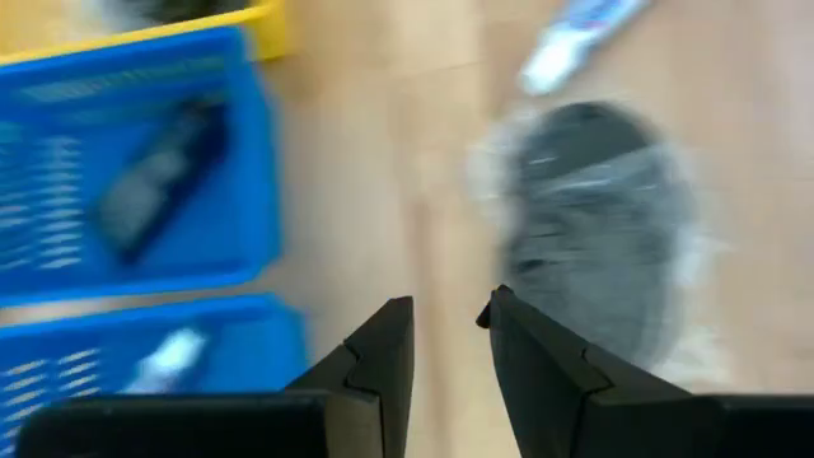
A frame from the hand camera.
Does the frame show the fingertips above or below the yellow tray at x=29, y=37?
The fingertips appear below the yellow tray at x=29, y=37 in the frame.
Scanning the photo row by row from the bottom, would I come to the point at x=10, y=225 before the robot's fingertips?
No.
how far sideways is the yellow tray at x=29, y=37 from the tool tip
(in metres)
0.232 m to the left or so.
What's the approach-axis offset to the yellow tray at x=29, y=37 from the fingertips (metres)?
That'd be 0.165 m.
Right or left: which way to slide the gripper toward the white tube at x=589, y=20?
The white tube at x=589, y=20? right.
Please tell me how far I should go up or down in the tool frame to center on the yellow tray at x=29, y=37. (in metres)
It's 0.081 m up.
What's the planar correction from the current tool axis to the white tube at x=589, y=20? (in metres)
You'd move 0.075 m to the right and 0.084 m up.
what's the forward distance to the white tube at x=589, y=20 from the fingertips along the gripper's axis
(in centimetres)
The white tube at x=589, y=20 is 12.2 cm ahead.
